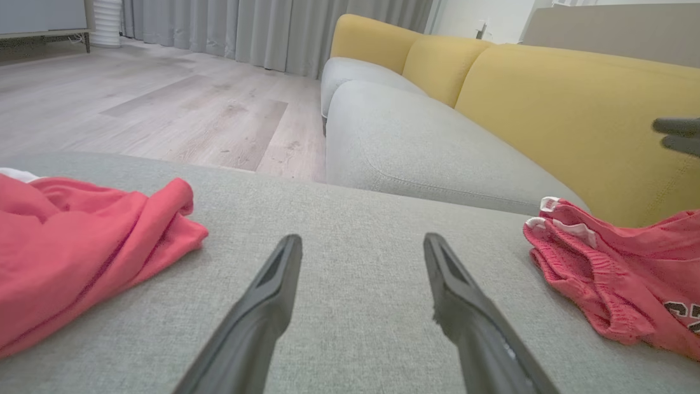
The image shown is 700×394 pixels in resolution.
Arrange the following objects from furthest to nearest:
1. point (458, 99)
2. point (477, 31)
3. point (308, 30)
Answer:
point (308, 30)
point (477, 31)
point (458, 99)

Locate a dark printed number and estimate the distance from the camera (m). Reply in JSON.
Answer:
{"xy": [692, 319], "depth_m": 0.206}

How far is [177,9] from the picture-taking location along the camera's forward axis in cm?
317.0

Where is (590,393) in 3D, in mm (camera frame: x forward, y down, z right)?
(178, 125, 154)

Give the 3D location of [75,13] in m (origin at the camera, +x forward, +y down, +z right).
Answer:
(2.107, -1.226, -1.827)

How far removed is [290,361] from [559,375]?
17.2 cm

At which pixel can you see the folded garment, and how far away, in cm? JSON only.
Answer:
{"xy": [646, 275], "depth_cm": 23.0}

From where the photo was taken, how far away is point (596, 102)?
30.90 inches

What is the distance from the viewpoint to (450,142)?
75.1cm

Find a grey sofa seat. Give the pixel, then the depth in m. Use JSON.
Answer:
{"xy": [412, 147], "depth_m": 0.673}

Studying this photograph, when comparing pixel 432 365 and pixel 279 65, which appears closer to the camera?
pixel 432 365

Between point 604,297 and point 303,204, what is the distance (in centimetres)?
27.2

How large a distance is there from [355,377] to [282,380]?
3.9 centimetres

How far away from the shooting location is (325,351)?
0.172 metres

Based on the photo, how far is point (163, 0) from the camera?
10.240ft

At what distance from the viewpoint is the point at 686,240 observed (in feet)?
0.701

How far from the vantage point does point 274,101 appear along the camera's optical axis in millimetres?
2221

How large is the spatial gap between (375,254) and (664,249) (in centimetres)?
22.8

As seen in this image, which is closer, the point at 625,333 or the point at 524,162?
the point at 625,333

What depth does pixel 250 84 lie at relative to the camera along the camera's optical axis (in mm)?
2550
